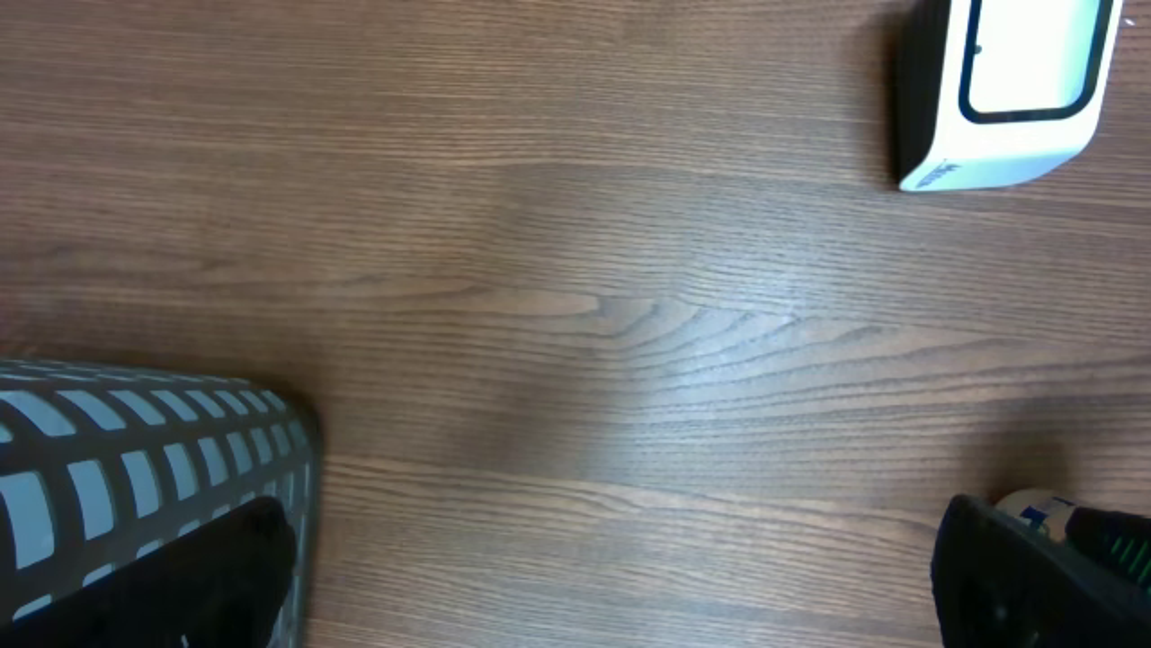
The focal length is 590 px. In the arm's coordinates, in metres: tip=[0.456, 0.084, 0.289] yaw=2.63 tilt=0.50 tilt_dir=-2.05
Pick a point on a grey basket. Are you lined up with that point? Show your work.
Grey basket: at (141, 449)
Going straight down, the gripper lands at: (582, 396)
Offset right in the image ≈ -0.156 m
Offset up in the image ≈ -0.008 m
Image right, in the arm's axes = (cos(yaw), sin(yaw)) = (cos(2.63), sin(2.63)) = (-0.872, 0.490)
Image up, in the arm's axes = (-sin(yaw), cos(yaw)) = (-0.490, -0.872)
Move = offset right × image right + offset up × image up = -0.156 × (-0.872, 0.490) + (-0.008) × (-0.490, -0.872) = (0.140, -0.069) m
Target = tip + move = (0.456, 0.084) + (0.140, -0.069) = (0.596, 0.015) m
Length of the move = √(0.140² + (-0.069)²) = 0.156 m
Lined up (within 0.02 m)? 0.156 ≥ 0.02, so no
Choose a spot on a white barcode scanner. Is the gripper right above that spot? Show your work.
White barcode scanner: at (1004, 60)
Going straight down, the gripper lands at: (582, 396)
Offset right in the image ≈ 0.224 m
Offset up in the image ≈ 0.188 m
Image right, in the arm's axes = (cos(yaw), sin(yaw)) = (cos(2.63), sin(2.63)) = (-0.872, 0.490)
Image up, in the arm's axes = (-sin(yaw), cos(yaw)) = (-0.490, -0.872)
Move = offset right × image right + offset up × image up = 0.224 × (-0.872, 0.490) + 0.188 × (-0.490, -0.872) = (-0.287, -0.054) m
Target = tip + move = (0.456, 0.084) + (-0.287, -0.054) = (0.169, 0.030) m
Length of the move = √((-0.287)² + (-0.054)²) = 0.292 m
Lined up (within 0.02 m)? 0.292 ≥ 0.02, so no
